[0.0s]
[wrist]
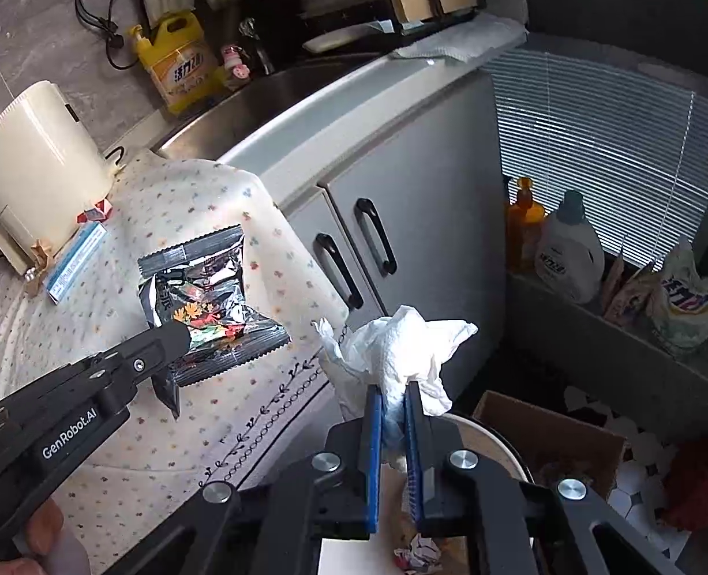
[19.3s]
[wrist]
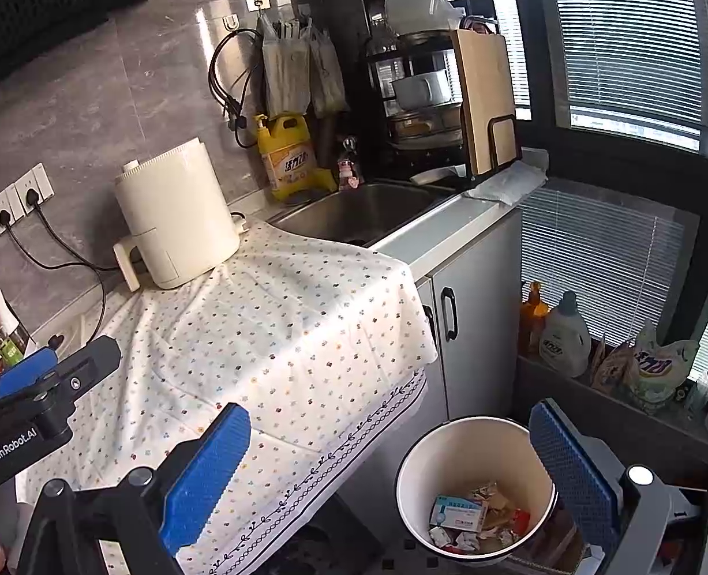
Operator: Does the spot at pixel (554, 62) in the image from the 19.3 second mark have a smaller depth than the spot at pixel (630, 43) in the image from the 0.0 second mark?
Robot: no
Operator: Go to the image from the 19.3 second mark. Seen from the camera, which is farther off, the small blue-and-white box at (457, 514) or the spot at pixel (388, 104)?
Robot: spot at pixel (388, 104)
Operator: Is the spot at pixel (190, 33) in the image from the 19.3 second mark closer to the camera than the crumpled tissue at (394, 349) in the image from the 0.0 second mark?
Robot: no
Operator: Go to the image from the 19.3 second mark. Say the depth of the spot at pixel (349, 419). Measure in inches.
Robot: 20.2
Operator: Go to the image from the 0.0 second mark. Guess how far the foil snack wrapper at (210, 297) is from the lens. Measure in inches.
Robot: 7.3
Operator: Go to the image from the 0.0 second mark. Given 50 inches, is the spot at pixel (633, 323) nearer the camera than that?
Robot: yes
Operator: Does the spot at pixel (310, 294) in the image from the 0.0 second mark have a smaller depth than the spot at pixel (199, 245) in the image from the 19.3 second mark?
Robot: yes
